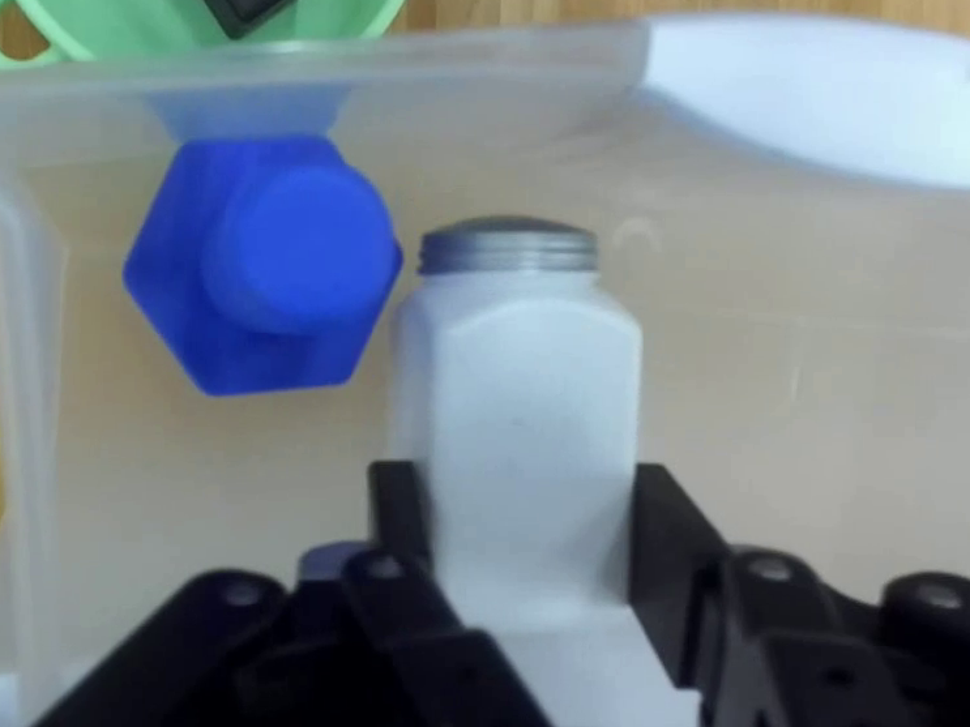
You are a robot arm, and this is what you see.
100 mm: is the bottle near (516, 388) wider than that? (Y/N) N
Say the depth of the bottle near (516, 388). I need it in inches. Maybe 6.0 in.
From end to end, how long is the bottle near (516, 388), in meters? I'd guess 0.068 m.
